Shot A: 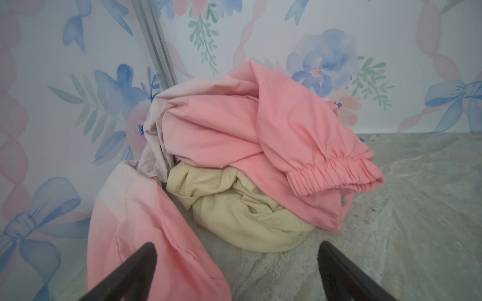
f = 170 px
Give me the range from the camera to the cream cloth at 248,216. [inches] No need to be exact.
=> 9 inches
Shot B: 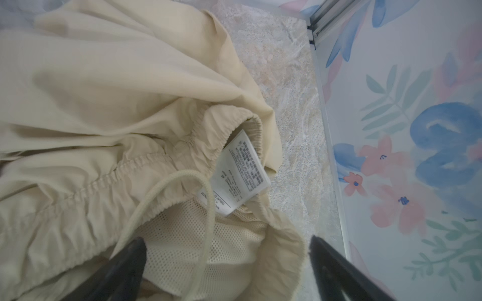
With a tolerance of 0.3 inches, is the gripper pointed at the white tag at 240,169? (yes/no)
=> no
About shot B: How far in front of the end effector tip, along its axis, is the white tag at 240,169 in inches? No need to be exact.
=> 2 inches
